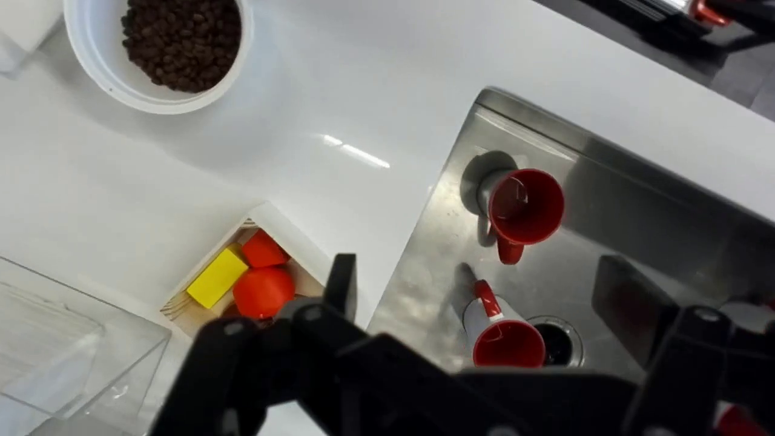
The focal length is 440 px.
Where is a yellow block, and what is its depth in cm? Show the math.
Location: (208, 288)
Edge pixels: (196, 300), (239, 255)
Size in the image = sqrt((239 - 196)**2 + (300 - 255)**2) = 62 px
Physical size ~ 6.2 cm
Distance = focal length * physical size / size in the image = 440 * 6.2 / 62 = 44.0 cm
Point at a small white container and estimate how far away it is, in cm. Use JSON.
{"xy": [119, 85], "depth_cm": 38.7}
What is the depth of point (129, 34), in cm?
40.9
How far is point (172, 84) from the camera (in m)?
0.41
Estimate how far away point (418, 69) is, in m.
0.42
